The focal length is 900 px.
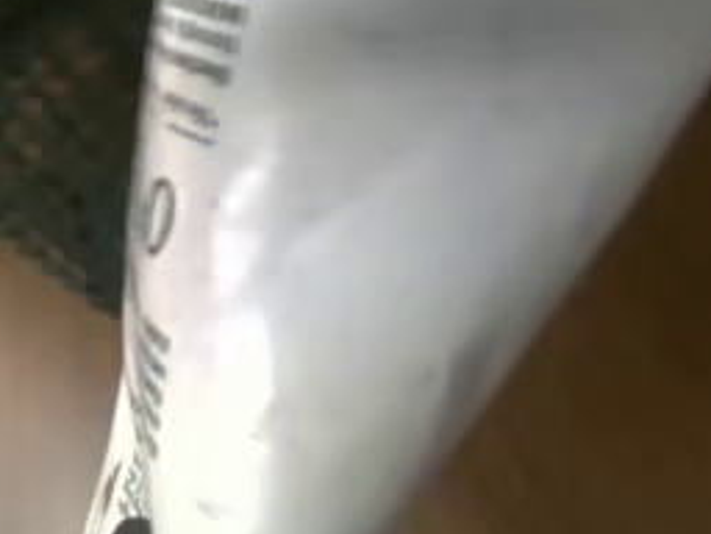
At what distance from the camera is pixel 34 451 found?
62.7 centimetres

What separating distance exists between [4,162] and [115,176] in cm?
6.8

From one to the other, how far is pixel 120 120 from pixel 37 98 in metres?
0.052

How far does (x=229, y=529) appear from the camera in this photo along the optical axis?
70mm

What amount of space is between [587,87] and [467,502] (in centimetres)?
40.2

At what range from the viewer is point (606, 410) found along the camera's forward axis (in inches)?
17.99

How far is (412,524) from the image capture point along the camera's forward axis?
0.461 m

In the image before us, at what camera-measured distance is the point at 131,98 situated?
0.504 m

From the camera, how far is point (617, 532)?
417 mm

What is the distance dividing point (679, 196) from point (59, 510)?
1.388 feet

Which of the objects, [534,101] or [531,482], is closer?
[534,101]

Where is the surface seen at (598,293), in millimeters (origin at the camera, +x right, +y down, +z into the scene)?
(126, 14, 506)

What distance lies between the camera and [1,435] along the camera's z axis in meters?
0.659

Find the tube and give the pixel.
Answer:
[442,159]

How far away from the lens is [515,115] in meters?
0.078

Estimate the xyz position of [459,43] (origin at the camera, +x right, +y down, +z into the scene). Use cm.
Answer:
(0.8, -1.9, 7.7)
